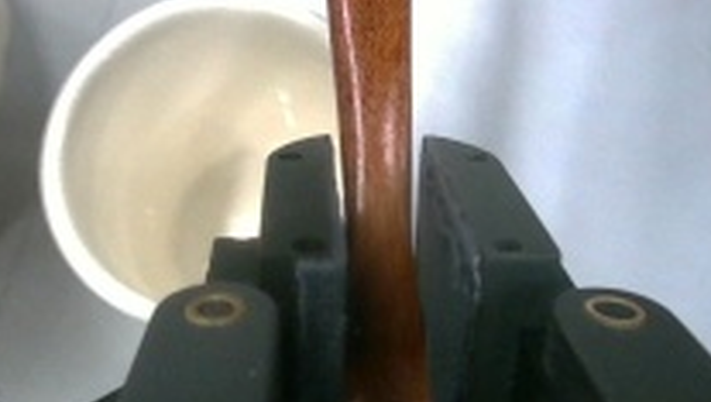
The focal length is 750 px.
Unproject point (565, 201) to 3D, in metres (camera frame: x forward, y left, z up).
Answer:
(0.198, -0.054, 0.000)

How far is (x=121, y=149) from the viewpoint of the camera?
0.144 m

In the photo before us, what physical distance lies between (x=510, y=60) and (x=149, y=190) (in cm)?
10.6

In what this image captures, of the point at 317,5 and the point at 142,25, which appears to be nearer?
the point at 142,25

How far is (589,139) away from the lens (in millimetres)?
203

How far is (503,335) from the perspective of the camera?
0.282ft

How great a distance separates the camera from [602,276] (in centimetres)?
19.1

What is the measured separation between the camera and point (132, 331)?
0.193 metres

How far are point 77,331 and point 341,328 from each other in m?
0.133

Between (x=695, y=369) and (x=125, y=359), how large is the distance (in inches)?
6.09

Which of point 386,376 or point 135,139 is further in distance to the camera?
point 135,139

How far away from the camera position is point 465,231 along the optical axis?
0.091m

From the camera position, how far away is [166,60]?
0.144 meters

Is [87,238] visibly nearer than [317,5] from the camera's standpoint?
Yes

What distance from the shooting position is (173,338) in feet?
0.239

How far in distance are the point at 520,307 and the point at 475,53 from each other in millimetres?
137

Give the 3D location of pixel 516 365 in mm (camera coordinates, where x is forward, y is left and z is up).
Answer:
(87, -19, -19)

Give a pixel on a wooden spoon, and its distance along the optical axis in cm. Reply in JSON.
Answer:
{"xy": [372, 80], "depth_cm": 10.4}
